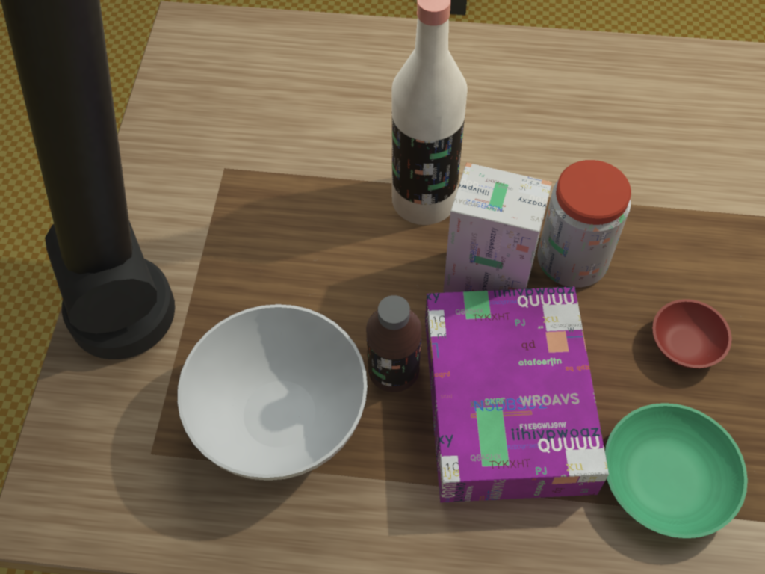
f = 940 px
the box located at column 512, row 396 depth (from camera) (cm): 90.9
est. distance the spot at pixel column 246, row 360 to the bowl located at column 692, row 333 (cm): 47.5
the bowl located at column 692, row 333 depth value (cm): 100.4
farther of the spot at pixel column 645, row 522 and the spot at pixel column 755, row 288: spot at pixel column 755, row 288
Euclidean the box located at column 512, row 396–the bottle located at column 394, row 345 (cm): 12.6
the spot at pixel column 246, row 360/the spot at pixel column 719, row 148 closer to camera: spot at pixel column 246, row 360
